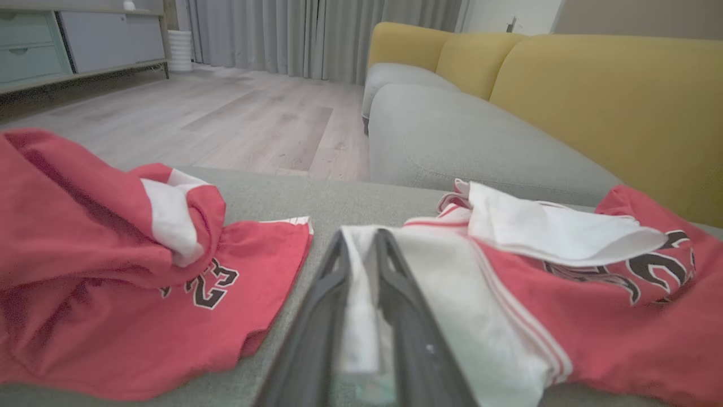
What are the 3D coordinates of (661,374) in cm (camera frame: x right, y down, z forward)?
(17.4, 9.2, 14.8)

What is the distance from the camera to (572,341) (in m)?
0.147

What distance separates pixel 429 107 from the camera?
88.6 cm

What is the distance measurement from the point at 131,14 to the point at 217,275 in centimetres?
260.2

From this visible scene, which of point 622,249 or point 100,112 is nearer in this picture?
point 622,249

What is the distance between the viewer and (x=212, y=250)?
7.44 inches

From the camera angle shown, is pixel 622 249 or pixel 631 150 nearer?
pixel 622 249

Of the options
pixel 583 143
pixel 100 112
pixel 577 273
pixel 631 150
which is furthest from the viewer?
pixel 100 112

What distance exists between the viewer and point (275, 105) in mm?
2010

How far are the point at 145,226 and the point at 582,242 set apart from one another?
0.274 meters

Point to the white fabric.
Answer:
[361, 316]

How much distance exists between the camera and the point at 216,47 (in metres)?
3.089

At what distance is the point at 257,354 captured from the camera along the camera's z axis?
0.153m

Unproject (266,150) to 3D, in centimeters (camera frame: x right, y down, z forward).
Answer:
(-45.7, -31.2, 132.3)

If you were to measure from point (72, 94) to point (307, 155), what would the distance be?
1.706 m

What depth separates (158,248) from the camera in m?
0.141

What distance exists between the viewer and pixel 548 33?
4.842 feet

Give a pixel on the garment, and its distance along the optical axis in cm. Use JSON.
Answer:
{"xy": [593, 316], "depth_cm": 16.0}

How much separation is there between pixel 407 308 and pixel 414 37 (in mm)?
2781
